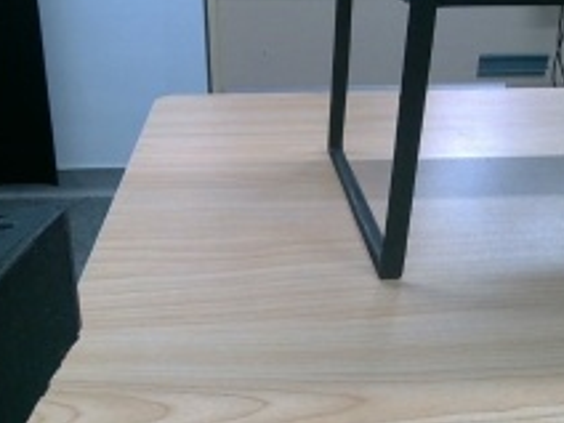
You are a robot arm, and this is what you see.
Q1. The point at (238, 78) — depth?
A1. About 170.3 cm

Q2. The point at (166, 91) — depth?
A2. About 167.5 cm

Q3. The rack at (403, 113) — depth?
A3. About 26.2 cm

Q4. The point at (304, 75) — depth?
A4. About 170.8 cm

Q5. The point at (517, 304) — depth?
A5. About 29.3 cm

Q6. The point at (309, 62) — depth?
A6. About 169.1 cm

